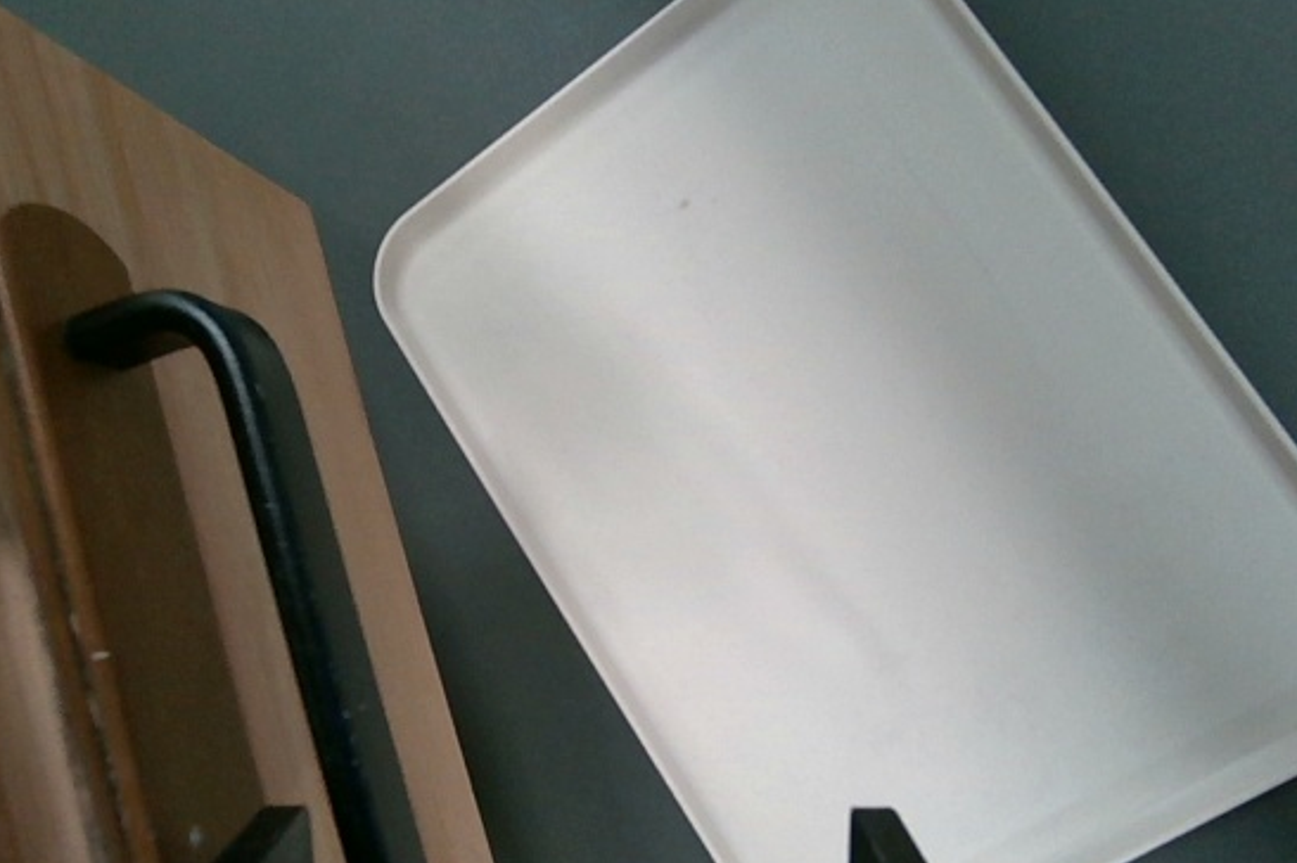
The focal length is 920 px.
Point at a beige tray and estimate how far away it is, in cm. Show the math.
Pixel: (878, 439)
Endpoints: (633, 37), (1138, 857)
Span in the image = √((1138 − 633)² + (857 − 37)²) = 963 px
Physical span ≈ 39.1 cm
Distance = focal length × physical span ÷ span in the image = 920 × 39.1 ÷ 963 = 37.4 cm
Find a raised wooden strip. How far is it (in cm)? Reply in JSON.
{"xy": [98, 558], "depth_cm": 13.6}
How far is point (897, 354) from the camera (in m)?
0.37
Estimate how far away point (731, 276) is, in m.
0.39
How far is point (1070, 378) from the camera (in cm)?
35.6
